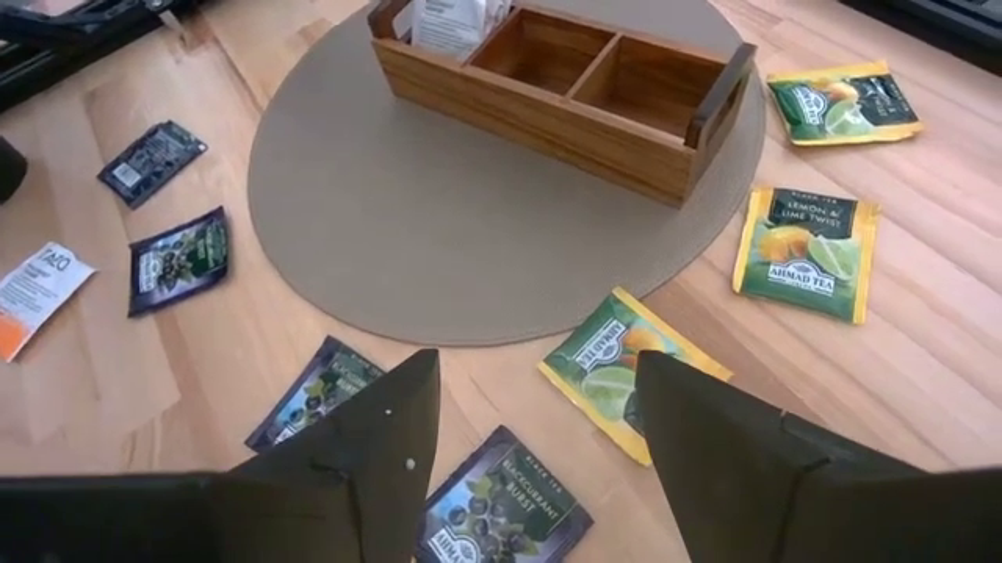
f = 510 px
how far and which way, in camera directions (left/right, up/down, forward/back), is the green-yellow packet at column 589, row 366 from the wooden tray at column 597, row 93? 2 cm to the left, 17 cm down and 6 cm back.
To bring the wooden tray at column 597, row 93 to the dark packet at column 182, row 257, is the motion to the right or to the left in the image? Left.
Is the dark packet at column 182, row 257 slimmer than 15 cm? Yes.
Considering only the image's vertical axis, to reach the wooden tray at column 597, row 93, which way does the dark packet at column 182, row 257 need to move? Up.
